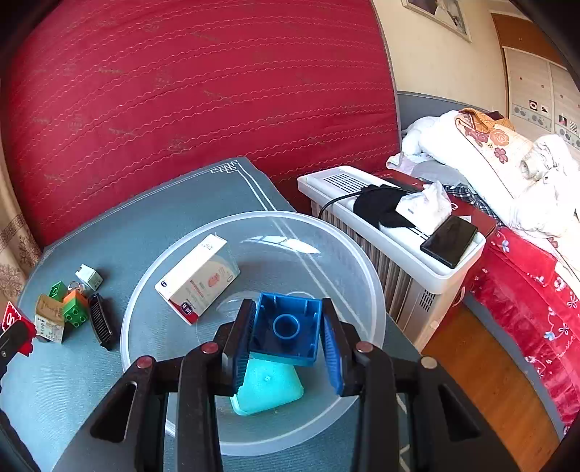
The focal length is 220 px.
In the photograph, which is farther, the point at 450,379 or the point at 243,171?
the point at 243,171

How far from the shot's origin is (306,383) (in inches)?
5.38

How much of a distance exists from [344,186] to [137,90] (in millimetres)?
686

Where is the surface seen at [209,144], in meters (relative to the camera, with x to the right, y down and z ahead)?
(-0.231, -0.315, 0.597)

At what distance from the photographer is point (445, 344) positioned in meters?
0.702

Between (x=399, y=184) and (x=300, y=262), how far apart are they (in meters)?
0.604

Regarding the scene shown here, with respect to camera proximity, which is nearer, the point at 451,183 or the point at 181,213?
the point at 181,213

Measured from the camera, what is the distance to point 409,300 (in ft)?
1.400

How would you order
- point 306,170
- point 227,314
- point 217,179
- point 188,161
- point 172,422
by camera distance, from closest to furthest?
1. point 172,422
2. point 227,314
3. point 217,179
4. point 188,161
5. point 306,170

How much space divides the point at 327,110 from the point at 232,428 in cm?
86.5

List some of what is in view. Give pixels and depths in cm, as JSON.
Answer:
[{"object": "small blue plastic brick", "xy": [286, 329], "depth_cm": 10.9}, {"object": "turquoise square case", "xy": [270, 389], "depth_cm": 12.5}, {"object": "white-and-red medicine carton", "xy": [198, 278], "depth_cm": 17.6}]

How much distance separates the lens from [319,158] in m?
0.762

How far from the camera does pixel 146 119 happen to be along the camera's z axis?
0.480 m

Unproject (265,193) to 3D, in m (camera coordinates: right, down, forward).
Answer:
(-0.033, -0.093, 0.368)

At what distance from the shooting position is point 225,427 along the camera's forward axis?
0.370 feet

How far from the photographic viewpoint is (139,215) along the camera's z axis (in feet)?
1.328

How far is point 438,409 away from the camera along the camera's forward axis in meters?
0.042

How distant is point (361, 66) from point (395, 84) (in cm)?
21.9
